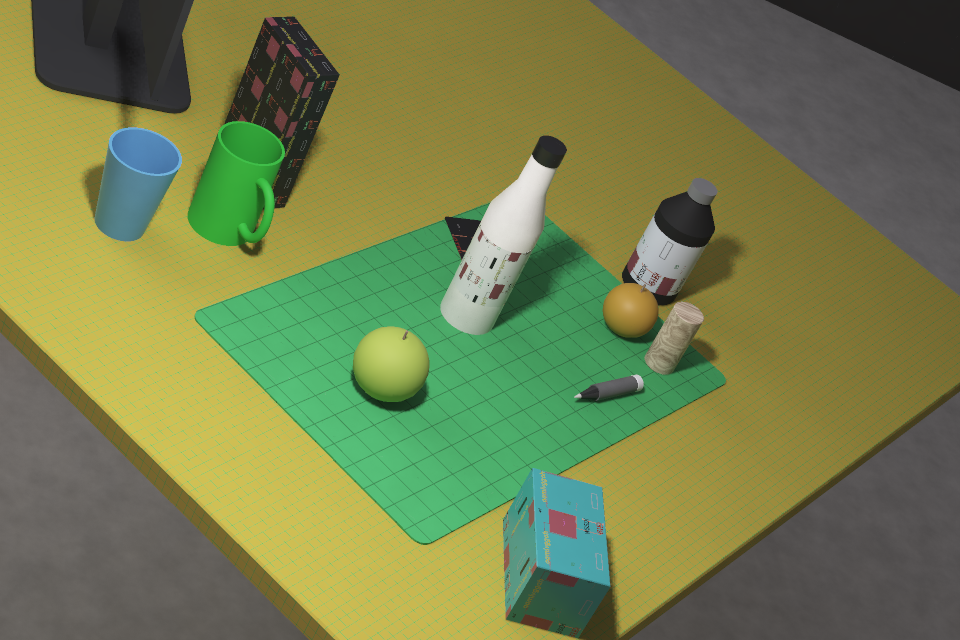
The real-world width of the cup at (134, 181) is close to 0.06m.
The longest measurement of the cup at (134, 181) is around 0.11m.
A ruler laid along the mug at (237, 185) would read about 0.13m.
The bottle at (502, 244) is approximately 0.06m in width.
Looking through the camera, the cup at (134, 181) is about 1.98m away.
